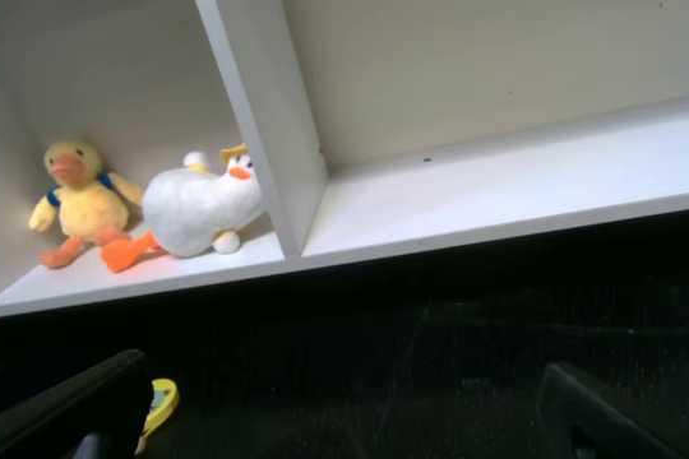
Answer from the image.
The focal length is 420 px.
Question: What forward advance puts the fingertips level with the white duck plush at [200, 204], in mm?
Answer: 235 mm

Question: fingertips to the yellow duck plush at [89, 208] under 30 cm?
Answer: No

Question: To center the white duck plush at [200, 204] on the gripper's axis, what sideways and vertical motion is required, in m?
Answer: 0.126 m to the left, then 0.067 m down

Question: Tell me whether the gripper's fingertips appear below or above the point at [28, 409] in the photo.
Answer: Above

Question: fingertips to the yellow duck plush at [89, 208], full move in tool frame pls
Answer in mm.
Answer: 276 mm to the left, then 108 mm down, then 314 mm forward

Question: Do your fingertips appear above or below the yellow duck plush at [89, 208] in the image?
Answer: Below

